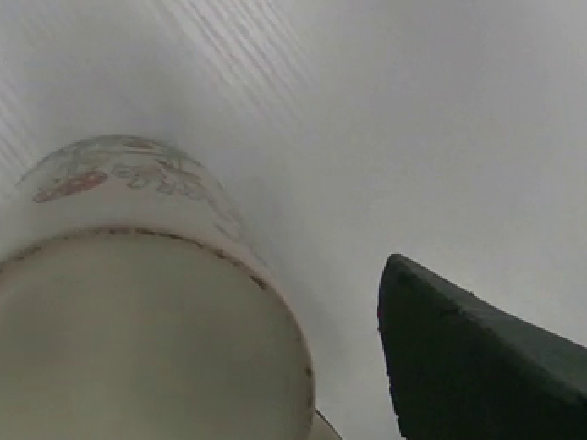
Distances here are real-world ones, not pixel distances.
Straight-line distance, point (110, 7) to point (256, 398): 151 mm.
From the lens, point (110, 7) is about 259 mm away.
The camera sees point (256, 398) at a depth of 193 mm.
